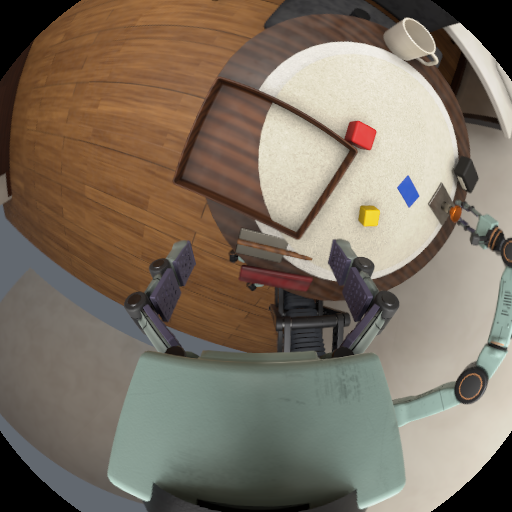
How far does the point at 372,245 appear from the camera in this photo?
466 mm

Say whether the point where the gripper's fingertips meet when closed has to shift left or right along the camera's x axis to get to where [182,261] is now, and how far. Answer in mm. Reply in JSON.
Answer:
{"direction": "left", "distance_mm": 54}

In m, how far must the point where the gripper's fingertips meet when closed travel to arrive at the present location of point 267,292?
1.597

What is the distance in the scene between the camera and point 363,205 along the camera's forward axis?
0.402m

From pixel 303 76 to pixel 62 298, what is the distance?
4.331 metres

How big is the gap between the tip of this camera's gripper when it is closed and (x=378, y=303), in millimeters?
89

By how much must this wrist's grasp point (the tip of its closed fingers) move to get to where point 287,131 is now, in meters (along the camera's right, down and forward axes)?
(0.061, -0.252, 0.182)

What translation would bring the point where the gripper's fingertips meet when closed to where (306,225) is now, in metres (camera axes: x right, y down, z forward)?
(0.112, -0.066, 0.274)

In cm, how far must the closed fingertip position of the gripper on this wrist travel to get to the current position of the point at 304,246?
36.1

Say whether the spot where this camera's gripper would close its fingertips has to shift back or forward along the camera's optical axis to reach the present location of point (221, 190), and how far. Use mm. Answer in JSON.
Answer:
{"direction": "forward", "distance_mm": 268}

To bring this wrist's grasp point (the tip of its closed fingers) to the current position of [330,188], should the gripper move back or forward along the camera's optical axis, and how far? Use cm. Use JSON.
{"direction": "forward", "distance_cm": 22.4}

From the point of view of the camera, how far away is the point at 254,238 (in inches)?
18.72

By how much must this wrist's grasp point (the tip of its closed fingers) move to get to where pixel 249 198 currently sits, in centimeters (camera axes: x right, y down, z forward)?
(-1.9, -12.9, 27.8)

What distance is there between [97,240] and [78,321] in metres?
2.077

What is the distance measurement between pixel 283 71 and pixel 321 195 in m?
0.297

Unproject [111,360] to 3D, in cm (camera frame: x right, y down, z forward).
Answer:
(-231.0, 167.1, 202.0)

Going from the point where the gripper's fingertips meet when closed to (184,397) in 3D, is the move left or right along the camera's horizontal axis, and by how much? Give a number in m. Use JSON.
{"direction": "left", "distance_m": 0.023}

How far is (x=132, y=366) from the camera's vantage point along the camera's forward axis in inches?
85.24

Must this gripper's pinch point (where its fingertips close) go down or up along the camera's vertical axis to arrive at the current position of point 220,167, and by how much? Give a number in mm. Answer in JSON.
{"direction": "up", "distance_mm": 192}

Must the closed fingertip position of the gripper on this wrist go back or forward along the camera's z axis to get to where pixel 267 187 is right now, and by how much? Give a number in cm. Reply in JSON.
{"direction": "forward", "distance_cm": 25.5}
